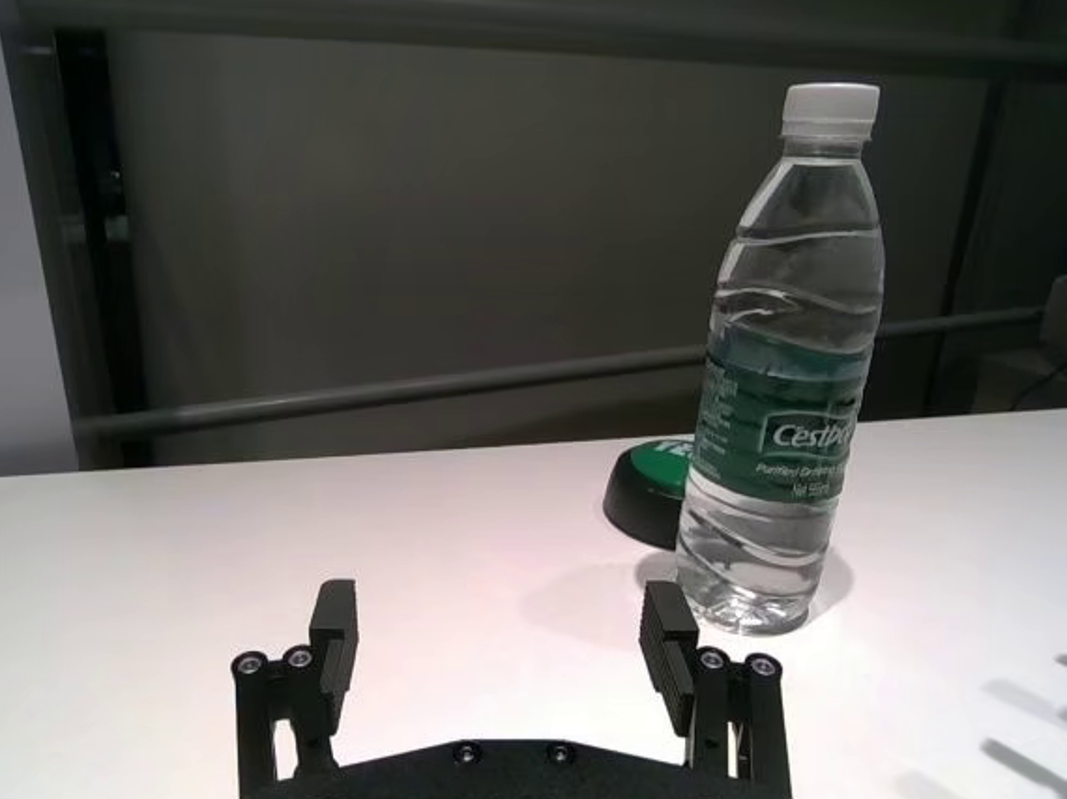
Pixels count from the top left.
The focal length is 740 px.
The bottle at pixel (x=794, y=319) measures 5.9 centimeters across.
